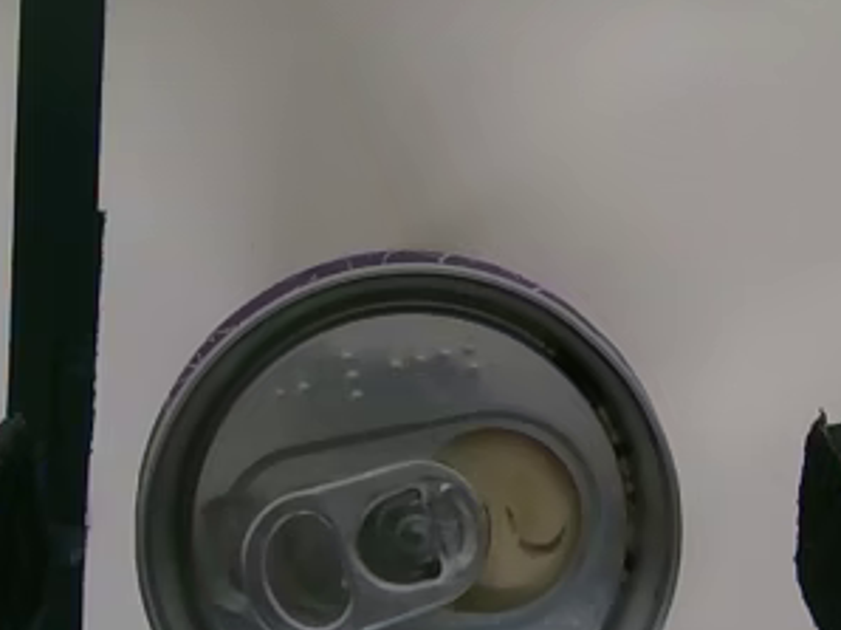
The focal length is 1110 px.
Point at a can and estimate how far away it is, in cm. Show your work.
Position in the image: (407, 504)
Edges: (139, 526), (678, 526)
Apparent size = 678 - 139 = 539 px
Actual size ≈ 5.5 cm
Depth = focal length × actual size / apparent size = 1110 × 5.5 / 539 = 11.3 cm
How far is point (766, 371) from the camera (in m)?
0.274
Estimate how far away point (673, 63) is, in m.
0.267
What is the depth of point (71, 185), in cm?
25.1
